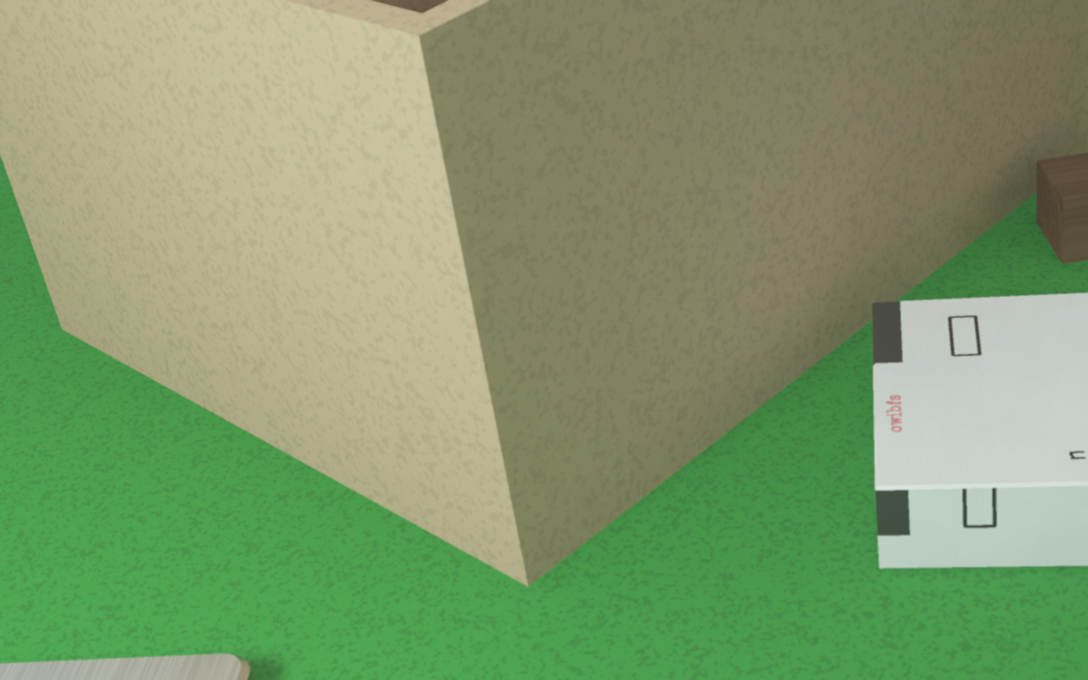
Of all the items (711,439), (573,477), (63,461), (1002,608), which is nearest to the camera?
(1002,608)

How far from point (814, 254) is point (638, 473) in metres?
0.095

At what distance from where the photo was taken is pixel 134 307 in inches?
23.34

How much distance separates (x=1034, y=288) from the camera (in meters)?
0.577

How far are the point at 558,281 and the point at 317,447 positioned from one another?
12.5 cm

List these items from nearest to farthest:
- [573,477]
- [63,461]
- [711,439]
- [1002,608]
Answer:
[1002,608]
[573,477]
[711,439]
[63,461]

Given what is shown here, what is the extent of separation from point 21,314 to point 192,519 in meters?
0.177

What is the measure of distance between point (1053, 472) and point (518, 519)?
0.145 meters

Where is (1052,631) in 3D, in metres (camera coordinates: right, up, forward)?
(0.132, -0.076, 0.439)

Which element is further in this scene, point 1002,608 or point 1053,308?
point 1053,308

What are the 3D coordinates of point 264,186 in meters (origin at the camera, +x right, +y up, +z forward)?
(-0.080, 0.044, 0.483)

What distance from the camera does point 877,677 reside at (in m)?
0.434

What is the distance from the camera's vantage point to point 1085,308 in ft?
1.675

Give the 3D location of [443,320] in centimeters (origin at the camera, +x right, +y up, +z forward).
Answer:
(-2.7, 0.5, 44.8)

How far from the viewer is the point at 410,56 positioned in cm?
40.1

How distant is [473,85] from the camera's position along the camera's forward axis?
412 millimetres

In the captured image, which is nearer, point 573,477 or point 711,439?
point 573,477

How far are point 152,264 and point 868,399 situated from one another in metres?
0.240

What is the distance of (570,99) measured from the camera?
0.438 meters

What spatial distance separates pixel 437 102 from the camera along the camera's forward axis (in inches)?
15.96

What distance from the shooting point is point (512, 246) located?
439 mm

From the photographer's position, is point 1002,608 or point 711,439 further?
point 711,439

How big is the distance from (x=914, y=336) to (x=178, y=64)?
23.2 centimetres
